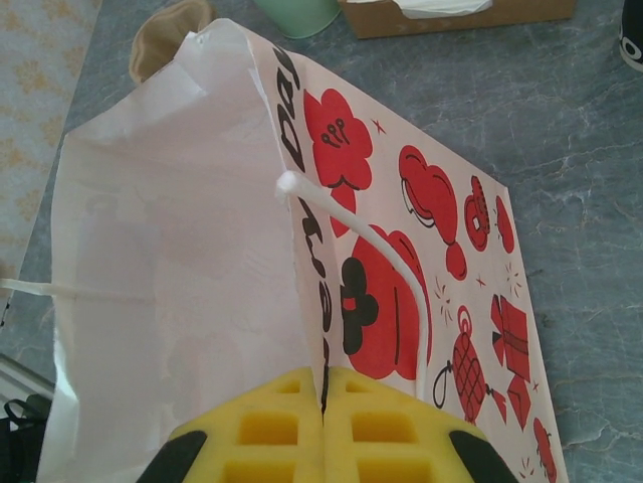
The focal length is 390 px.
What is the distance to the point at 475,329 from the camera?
0.177 metres

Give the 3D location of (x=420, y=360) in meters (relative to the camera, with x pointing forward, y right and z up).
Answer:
(0.131, 0.032, -0.041)

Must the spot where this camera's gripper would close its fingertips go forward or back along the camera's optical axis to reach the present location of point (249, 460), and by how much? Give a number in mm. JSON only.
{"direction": "back", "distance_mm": 37}

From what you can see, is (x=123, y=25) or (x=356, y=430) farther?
(x=123, y=25)

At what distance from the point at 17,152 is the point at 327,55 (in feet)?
1.942

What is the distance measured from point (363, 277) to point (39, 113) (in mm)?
822

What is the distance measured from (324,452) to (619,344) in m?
0.311

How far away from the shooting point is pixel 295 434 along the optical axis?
0.228ft

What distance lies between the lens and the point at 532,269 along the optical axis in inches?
12.37

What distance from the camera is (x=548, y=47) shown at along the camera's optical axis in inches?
13.45

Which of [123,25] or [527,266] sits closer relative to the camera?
[527,266]

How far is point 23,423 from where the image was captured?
0.531 m

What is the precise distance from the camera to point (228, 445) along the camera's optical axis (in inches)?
2.35

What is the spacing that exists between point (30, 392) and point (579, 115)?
2.468 ft

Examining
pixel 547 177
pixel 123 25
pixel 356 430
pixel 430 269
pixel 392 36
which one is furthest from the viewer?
pixel 123 25

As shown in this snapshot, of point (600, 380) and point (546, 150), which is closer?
point (600, 380)

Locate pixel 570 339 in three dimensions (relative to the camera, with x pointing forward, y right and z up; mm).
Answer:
(294, 185, -77)

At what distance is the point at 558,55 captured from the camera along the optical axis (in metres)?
0.337

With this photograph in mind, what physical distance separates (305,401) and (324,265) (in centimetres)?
3.3

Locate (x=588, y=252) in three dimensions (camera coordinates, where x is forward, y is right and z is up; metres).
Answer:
(0.300, 0.202, -0.011)

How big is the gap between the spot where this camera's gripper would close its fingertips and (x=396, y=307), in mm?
41

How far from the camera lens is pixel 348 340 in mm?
102

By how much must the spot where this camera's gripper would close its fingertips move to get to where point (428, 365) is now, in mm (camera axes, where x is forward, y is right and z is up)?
(41, 35, -9)

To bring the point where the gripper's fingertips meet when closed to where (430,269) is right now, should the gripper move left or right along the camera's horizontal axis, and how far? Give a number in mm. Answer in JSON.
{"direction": "right", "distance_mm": 41}

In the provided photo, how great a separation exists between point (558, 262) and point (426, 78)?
0.690 ft

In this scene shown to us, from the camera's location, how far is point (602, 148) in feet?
1.013

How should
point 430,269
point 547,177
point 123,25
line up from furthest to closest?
point 123,25 > point 547,177 > point 430,269
